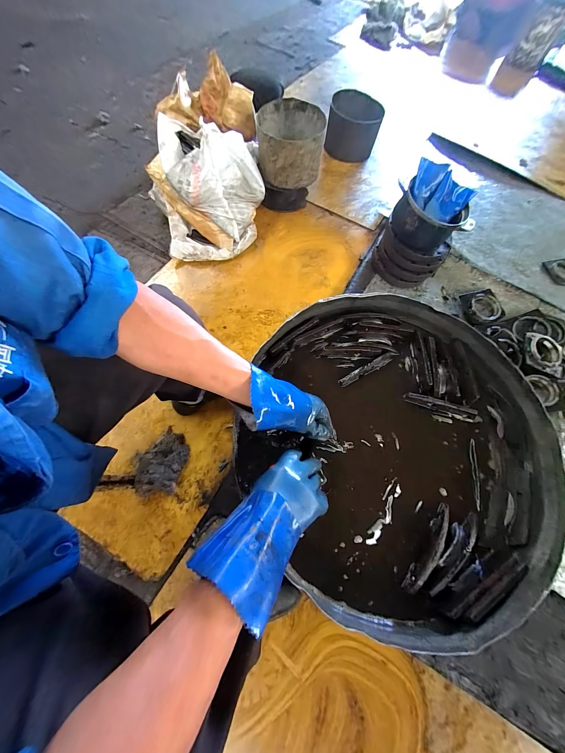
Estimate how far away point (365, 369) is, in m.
0.555
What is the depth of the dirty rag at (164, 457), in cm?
76.4
